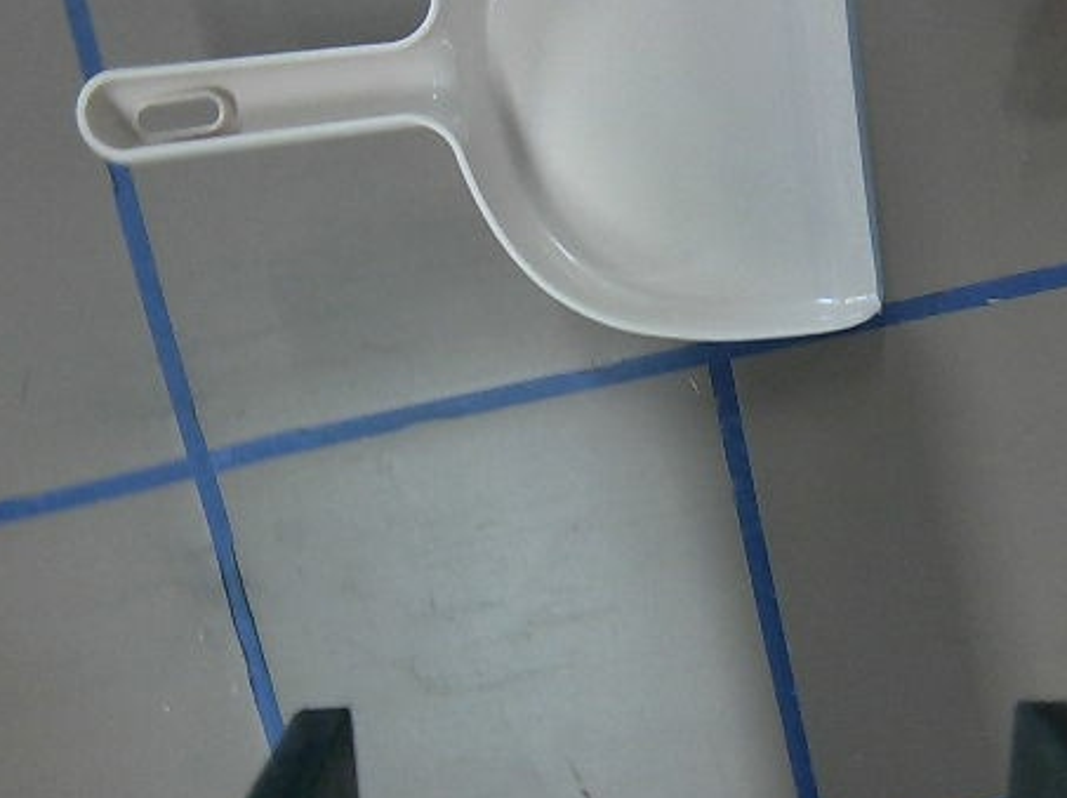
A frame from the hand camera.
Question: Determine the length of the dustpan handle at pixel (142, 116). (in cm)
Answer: Approx. 12.8 cm.

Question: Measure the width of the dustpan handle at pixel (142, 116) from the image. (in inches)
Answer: Approx. 1.3 in.

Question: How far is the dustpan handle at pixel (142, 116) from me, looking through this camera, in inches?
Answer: Approx. 15.5 in.

